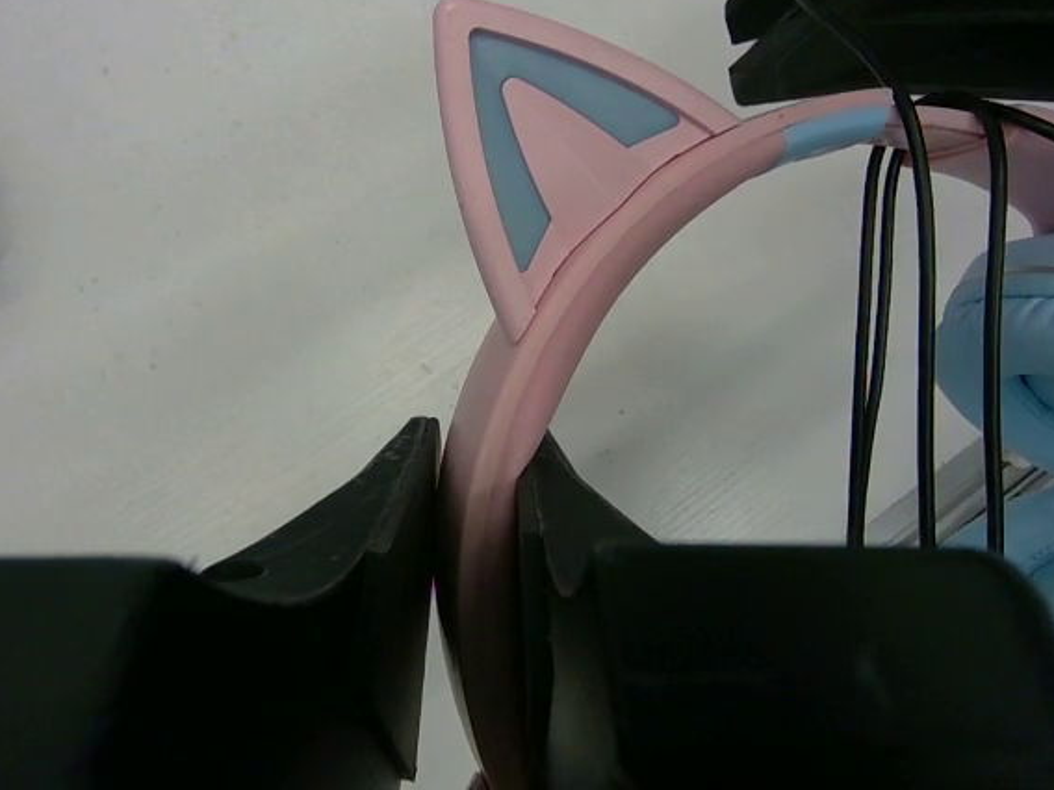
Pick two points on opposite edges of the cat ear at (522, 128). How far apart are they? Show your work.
Real size ≈ 3.7 cm
Opposite edges: (434, 39), (608, 214)
Apparent size = √((608 - 434)² + (214 - 39)²) = 247 px
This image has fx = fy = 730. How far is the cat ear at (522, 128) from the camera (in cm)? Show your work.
Distance from the camera = focal length · real size / apparent size = 730 · 3.7 / 247 = 10.9 cm
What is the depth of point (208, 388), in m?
0.388
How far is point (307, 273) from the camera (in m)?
0.405
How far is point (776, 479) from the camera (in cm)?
41.1
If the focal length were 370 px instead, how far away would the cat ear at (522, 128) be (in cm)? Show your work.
Distance from the camera = focal length · real size / apparent size = 370 · 3.7 / 247 = 5.5 cm
